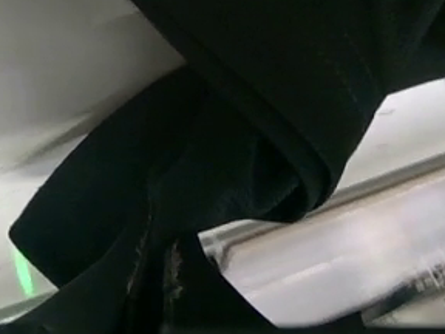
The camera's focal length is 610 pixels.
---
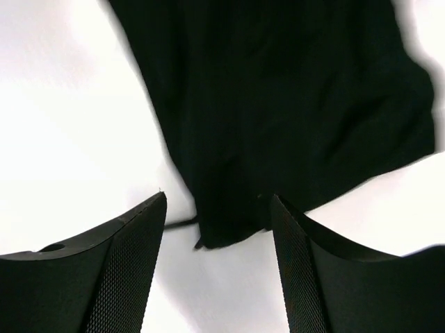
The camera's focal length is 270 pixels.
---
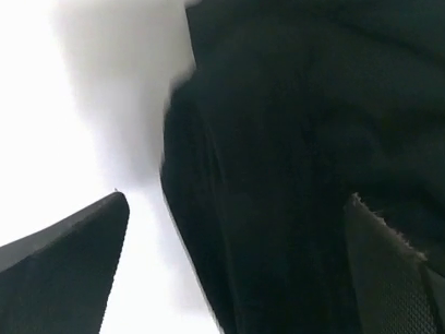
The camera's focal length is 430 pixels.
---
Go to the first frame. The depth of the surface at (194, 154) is 6.0 in.
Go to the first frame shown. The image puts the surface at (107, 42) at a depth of 5.4 in.
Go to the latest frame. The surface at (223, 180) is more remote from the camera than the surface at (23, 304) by 4.0 in.
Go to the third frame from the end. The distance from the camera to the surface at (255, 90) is 5.1 in.
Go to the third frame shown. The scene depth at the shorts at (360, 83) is 7.9 in.
